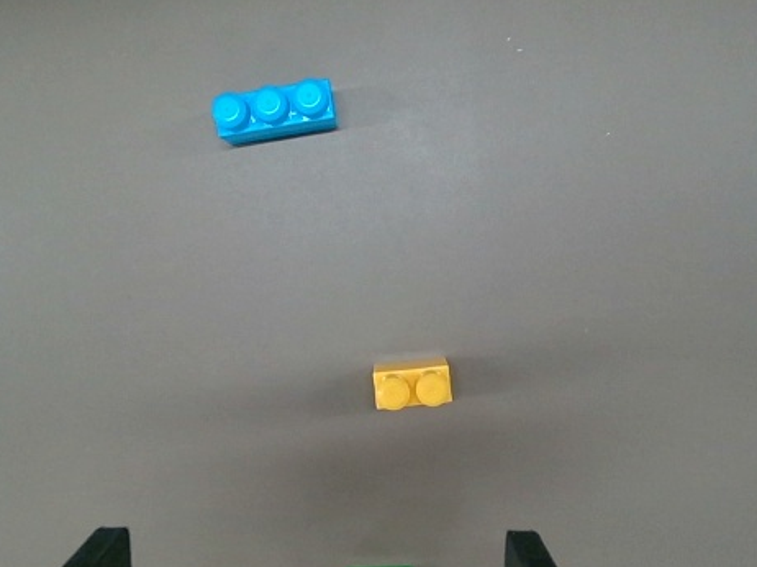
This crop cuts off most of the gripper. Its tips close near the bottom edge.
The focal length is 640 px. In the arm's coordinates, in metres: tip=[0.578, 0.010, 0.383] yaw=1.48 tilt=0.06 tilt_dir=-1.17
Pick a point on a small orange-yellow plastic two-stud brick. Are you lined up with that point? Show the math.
Small orange-yellow plastic two-stud brick: pixel (405, 384)
Going straight down, the gripper lands at: (372, 324)
Error right in the image ≈ 0.028 m
Error up in the image ≈ -0.042 m
Image right, in the arm's axes = (cos(yaw), sin(yaw)) = (cos(1.48), sin(1.48)) = (0.091, 0.996)
Image up, in the arm's axes = (-sin(yaw), cos(yaw)) = (-0.996, 0.091)
Move = error right · image right + error up · image up = 0.028 · (0.091, 0.996) + (-0.042) · (-0.996, 0.091) = (0.044, 0.024) m
Target = tip + move = (0.578, 0.010) + (0.044, 0.024) = (0.622, 0.034) m
Distance to move = √(0.044² + 0.024²) = 0.050 m
Lined up (within 0.02 m)? 0.050 ≥ 0.02, so no
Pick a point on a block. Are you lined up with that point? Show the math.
Block: pixel (277, 110)
Going straight down, the gripper lands at: (372, 324)
Error right in the image ≈ -0.070 m
Error up in the image ≈ 0.174 m
Image right, in the arm's axes = (cos(yaw), sin(yaw)) = (cos(1.48), sin(1.48)) = (0.091, 0.996)
Image up, in the arm's axes = (-sin(yaw), cos(yaw)) = (-0.996, 0.091)
Move = error right · image right + error up · image up = -0.070 · (0.091, 0.996) + 0.174 · (-0.996, 0.091) = (-0.180, -0.054) m
Target = tip + move = (0.578, 0.010) + (-0.180, -0.054) = (0.398, -0.044) m
Distance to move = √((-0.180)² + (-0.054)²) = 0.188 m
Lined up (within 0.02 m)? 0.188 ≥ 0.02, so no
